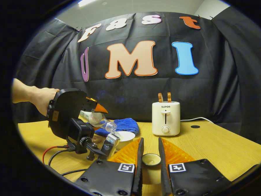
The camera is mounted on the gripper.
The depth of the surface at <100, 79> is 71 centimetres.
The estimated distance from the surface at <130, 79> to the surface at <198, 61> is 51 centimetres.
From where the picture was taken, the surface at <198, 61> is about 47 centimetres away.
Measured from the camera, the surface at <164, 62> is 56 centimetres away.
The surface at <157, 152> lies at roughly 25 centimetres from the camera.
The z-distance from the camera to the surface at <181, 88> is 53 centimetres.
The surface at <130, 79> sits 64 centimetres from the camera.
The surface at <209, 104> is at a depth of 46 centimetres.
